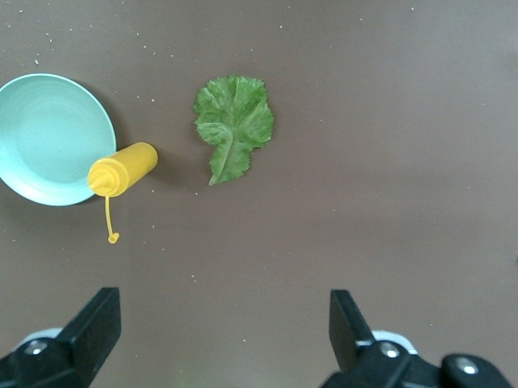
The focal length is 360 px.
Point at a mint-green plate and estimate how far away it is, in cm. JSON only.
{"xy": [47, 128], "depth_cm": 54.2}
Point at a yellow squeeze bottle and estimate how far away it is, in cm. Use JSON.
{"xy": [113, 175], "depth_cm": 40.5}
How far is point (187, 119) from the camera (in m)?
0.540
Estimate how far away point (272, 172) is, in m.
0.557
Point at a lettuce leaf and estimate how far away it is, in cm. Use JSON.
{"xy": [234, 122], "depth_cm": 53.1}
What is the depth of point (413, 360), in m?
0.102
